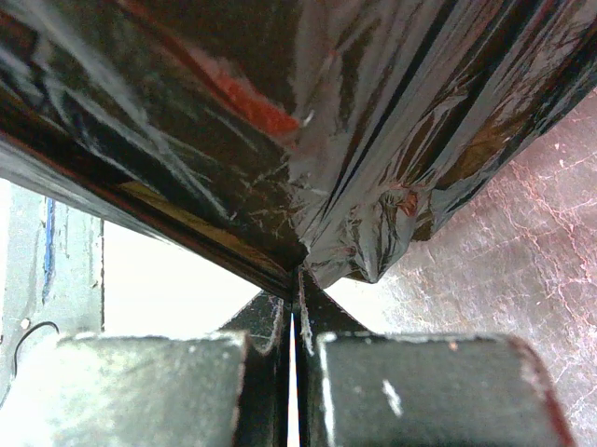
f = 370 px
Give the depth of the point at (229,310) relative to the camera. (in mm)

264 millimeters.

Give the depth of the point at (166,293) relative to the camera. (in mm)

283 millimeters.

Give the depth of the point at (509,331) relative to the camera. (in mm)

205 millimeters.

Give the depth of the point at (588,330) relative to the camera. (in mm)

193 millimeters.

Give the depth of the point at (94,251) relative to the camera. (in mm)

315 millimeters.

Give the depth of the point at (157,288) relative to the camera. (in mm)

288 millimeters.

